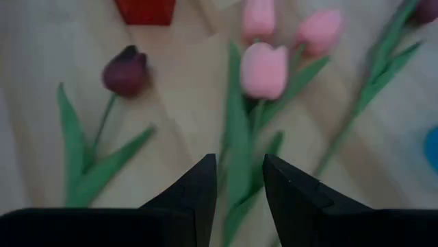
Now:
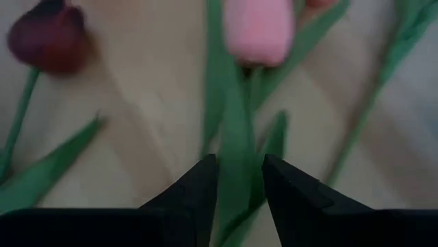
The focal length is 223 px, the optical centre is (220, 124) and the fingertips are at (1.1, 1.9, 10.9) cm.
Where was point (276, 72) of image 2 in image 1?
[276, 103]
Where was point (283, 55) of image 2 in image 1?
[281, 92]
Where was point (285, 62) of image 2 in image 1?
[280, 97]
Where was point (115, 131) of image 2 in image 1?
[160, 137]
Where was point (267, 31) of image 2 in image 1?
[270, 76]
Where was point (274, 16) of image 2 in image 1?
[275, 66]
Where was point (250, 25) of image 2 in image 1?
[258, 72]
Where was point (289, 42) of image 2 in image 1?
[285, 83]
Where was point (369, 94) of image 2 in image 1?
[346, 121]
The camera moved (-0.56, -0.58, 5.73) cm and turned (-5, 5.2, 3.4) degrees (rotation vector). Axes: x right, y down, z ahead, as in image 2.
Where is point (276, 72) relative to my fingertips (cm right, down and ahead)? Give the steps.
In image 1: (276, 103)
Lens distortion: small
Without the rotation = (276, 103) rotated by (5, -5.2, -3.4) degrees = (254, 81)
Parallax in x = 254 − 276 = -22 px
Pixels from centre = 254 − 220 = 34 px
Depth = (focal length × move right − pixels from centre × move ahead) / parallax = (223 × (-0.56) − 34 × 5.73) / (-22) = (-124.88 − 194.82) / (-22) = -319.7 / (-22) = 14.5 cm
Right of the camera = (x − centre x) × depth / focal length = (276 − 220) × 14.5 / 223 = 3.6 cm
Down from the camera = (y − centre y) × depth / focal length = (72 − 124) × 14.5 / 223 = -3.4 cm
Offset = (right, down, depth) − fingertips = (3.6, -3.4, 14.5) − (1.1, 1.9, 10.9) = (2.5, -5.3, 3.6) cm
Is that point where the fingertips would close? no
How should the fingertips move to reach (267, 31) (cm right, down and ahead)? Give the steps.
In image 1: (270, 76)
Lens distortion: small
Without the rotation = (270, 76) rotated by (5, -5.2, -3.4) degrees = (247, 54)
Parallax in y = 54 − 31 = 23 px
Pixels from centre = 54 − 124 = -70 px
Depth = (focal length × move down − pixels from centre × move ahead) / parallax = (223 × (-0.58) − (-70) × 5.73) / 23 = (-129.34 − (-401.1)) / 23 = 271.76 / 23 = 11.8 cm
Right of the camera = (x − centre x) × depth / focal length = (267 − 220) × 11.8 / 223 = 2.5 cm
Down from the camera = (y − centre y) × depth / focal length = (31 − 124) × 11.8 / 223 = -4.9 cm
Offset = (right, down, depth) − fingertips = (2.5, -4.9, 11.8) − (1.1, 1.9, 10.9) = (1.4, -6.8, 0.9) cm
Is that point where the fingertips would close? no
